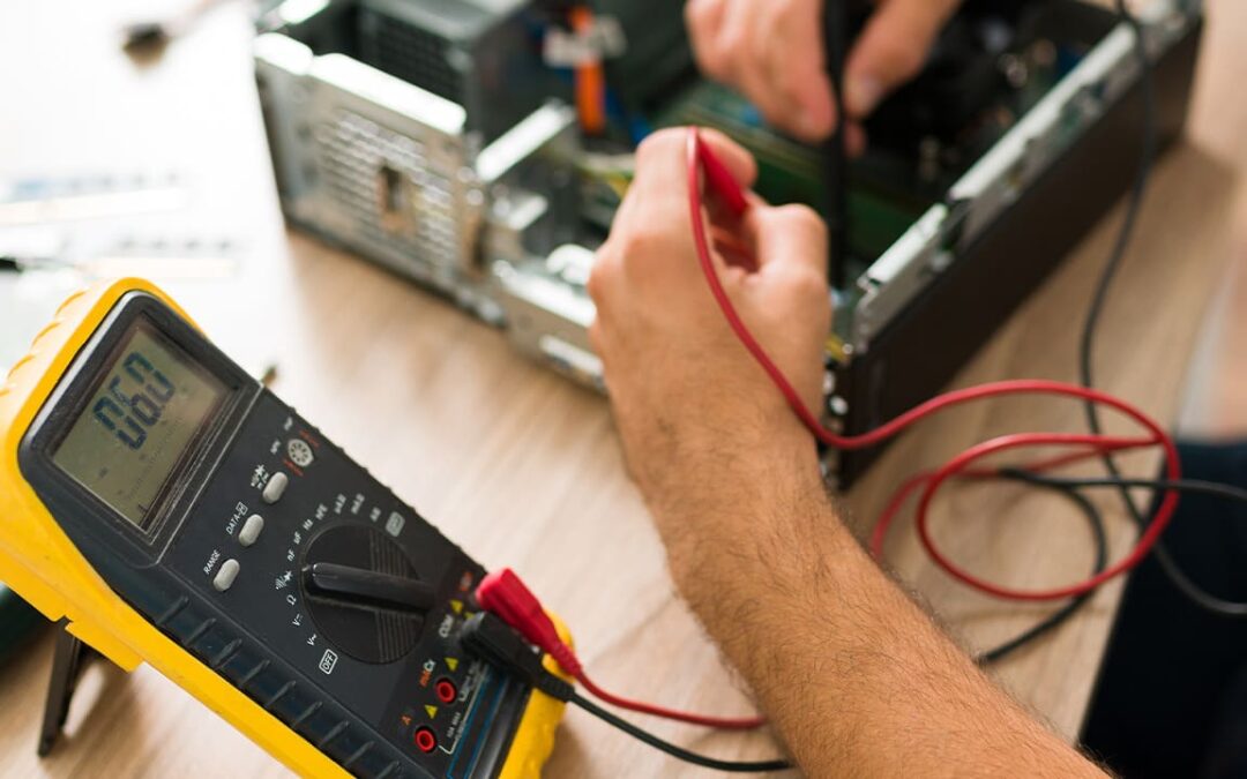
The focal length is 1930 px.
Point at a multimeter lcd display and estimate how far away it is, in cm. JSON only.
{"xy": [140, 424], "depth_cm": 62.1}
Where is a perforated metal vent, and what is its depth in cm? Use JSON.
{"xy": [391, 211], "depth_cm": 86.9}
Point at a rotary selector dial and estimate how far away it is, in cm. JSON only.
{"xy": [364, 593], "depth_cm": 65.6}
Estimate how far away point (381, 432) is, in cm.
82.7
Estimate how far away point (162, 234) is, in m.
0.913
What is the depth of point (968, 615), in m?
0.768
